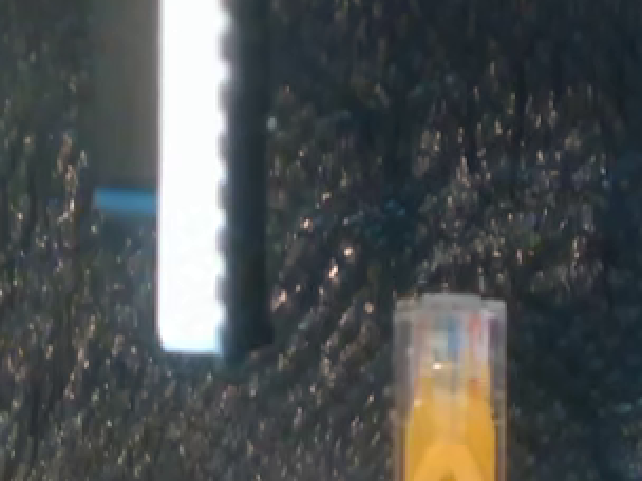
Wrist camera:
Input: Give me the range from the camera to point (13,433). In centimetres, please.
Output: 44.6
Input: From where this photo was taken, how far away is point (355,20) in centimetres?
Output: 44.7
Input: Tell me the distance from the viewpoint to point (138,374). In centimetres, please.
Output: 43.8
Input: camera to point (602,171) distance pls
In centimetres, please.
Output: 41.2
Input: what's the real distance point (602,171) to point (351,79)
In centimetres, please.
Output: 9.2
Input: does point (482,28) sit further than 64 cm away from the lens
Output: No.
